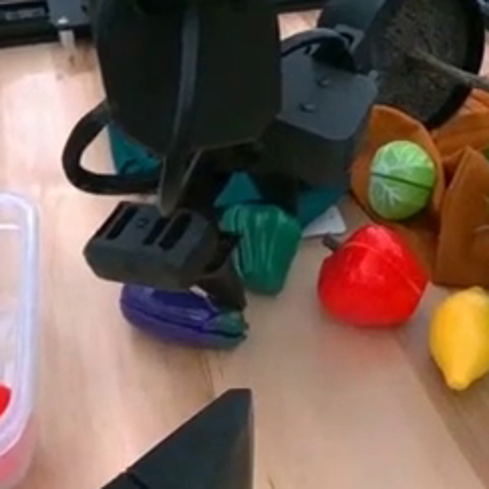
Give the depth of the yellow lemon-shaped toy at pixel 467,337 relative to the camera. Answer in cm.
35.2 centimetres
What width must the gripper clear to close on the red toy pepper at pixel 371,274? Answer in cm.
5.9 centimetres
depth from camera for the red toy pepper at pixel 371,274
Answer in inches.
14.5 inches
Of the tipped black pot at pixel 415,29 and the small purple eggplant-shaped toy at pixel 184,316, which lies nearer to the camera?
the small purple eggplant-shaped toy
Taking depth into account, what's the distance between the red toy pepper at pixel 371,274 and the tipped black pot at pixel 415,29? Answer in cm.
24.3 centimetres
